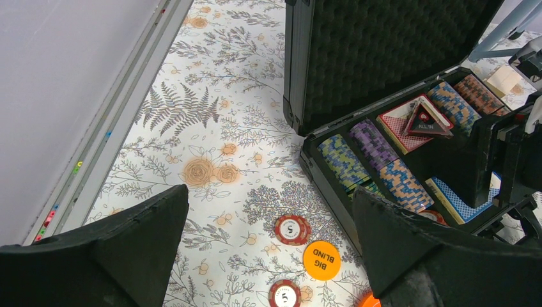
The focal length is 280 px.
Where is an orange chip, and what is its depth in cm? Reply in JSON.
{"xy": [321, 255], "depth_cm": 35.5}
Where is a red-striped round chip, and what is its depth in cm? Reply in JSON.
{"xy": [285, 292], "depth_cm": 33.5}
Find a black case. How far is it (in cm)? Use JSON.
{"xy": [373, 49], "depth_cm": 34.5}
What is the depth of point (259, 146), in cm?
41.7
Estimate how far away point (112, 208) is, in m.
0.361
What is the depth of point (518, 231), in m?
0.370
